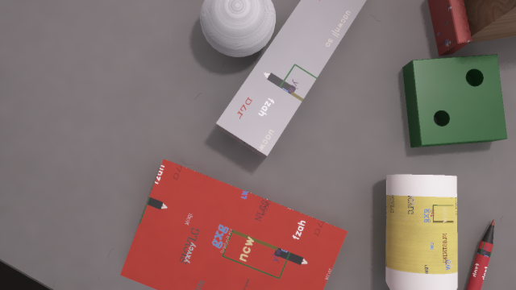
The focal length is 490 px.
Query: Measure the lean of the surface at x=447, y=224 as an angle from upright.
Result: ~63 degrees.
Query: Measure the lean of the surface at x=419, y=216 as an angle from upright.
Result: ~68 degrees.
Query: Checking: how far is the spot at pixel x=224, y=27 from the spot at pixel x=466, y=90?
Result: ~189 millimeters.
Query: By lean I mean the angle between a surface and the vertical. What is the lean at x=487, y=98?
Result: ~90 degrees.
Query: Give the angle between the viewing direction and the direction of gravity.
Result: ~5 degrees.
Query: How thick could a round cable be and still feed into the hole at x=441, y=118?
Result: ~12 millimeters.
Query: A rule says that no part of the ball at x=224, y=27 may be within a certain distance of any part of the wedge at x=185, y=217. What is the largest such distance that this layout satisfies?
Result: ~90 millimeters.
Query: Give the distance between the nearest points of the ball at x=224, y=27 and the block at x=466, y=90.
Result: ~108 millimeters.
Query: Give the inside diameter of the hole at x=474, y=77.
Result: ~14 millimeters.
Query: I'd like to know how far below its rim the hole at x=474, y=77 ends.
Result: ~18 millimeters.
